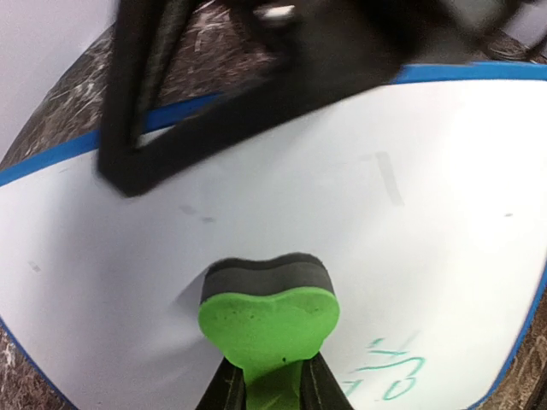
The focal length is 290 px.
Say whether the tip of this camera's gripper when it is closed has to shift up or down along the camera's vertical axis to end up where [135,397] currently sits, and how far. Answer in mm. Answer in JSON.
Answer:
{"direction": "down", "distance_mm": 56}

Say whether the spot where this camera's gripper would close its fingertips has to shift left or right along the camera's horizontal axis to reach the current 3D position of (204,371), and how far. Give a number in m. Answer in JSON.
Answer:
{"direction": "left", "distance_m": 0.030}

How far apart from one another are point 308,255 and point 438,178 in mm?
46

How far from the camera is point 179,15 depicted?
0.06m

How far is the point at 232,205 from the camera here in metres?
0.08

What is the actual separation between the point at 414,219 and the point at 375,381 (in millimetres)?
86

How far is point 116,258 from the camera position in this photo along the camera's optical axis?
9.3cm

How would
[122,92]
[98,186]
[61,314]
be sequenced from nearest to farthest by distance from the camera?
1. [122,92]
2. [98,186]
3. [61,314]

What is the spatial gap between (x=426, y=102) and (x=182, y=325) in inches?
4.41

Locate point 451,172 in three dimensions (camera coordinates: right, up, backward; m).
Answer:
(0.056, 0.010, -0.076)

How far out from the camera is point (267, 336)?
0.08 meters

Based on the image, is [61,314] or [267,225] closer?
[267,225]

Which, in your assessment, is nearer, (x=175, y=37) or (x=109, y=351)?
(x=175, y=37)

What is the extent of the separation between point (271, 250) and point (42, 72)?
504 mm

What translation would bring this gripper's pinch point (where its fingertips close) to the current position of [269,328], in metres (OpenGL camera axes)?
(-0.002, 0.021, 0.017)

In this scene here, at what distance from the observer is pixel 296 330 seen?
0.08m

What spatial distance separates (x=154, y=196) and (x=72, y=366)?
13.0 centimetres

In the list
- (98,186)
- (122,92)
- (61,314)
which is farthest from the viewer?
(61,314)

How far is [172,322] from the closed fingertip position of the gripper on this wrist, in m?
0.04

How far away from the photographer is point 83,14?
13.73 inches

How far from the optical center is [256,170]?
0.08 m

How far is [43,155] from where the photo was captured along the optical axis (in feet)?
0.27

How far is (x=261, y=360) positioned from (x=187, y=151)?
0.06 metres

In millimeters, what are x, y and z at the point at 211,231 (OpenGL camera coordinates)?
(-16, -8, -87)

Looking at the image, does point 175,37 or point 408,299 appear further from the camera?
point 408,299

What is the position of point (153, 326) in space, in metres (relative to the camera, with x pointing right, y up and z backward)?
(-0.045, -0.048, -0.105)

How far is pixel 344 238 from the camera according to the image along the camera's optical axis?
0.282ft
